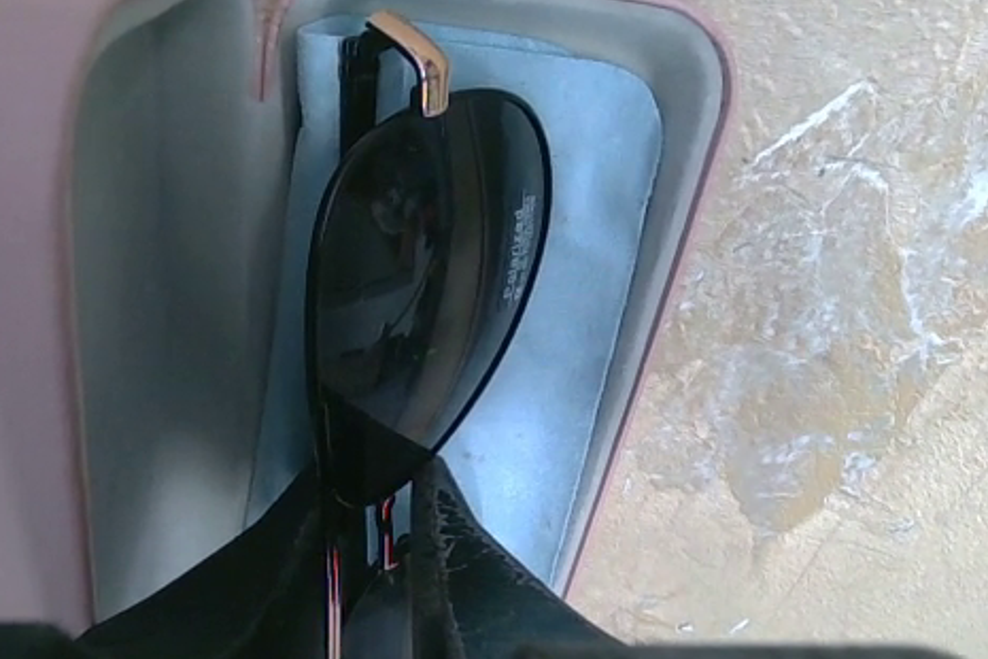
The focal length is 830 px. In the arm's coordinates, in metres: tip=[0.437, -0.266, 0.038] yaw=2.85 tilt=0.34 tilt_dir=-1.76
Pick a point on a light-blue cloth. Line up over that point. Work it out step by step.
Light-blue cloth: pixel (515, 458)
Going straight down, the gripper lands at: (386, 415)
Offset right in the image ≈ 0.027 m
Offset up in the image ≈ -0.009 m
Image right, in the arm's axes = (cos(yaw), sin(yaw)) = (cos(2.85), sin(2.85)) = (-0.958, 0.287)
Image up, in the arm's axes = (-sin(yaw), cos(yaw)) = (-0.287, -0.958)
Move = offset right × image right + offset up × image up = 0.027 × (-0.958, 0.287) + (-0.009) × (-0.287, -0.958) = (-0.023, 0.016) m
Target = tip + move = (0.437, -0.266) + (-0.023, 0.016) = (0.414, -0.250) m
Distance to move = √((-0.023)² + 0.016²) = 0.028 m
Lined up to begin with (within 0.02 m)? 0.028 ≥ 0.02, so no
